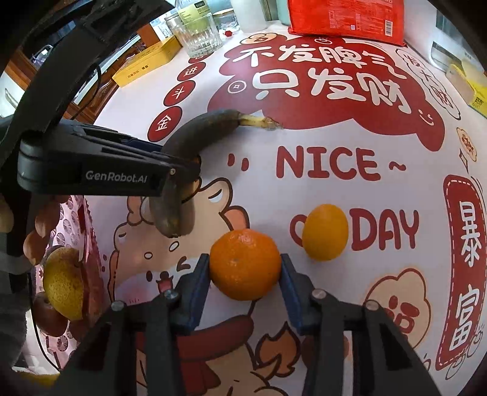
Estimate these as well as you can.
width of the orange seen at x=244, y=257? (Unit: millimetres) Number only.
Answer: 41
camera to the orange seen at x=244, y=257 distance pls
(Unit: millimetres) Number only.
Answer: 97
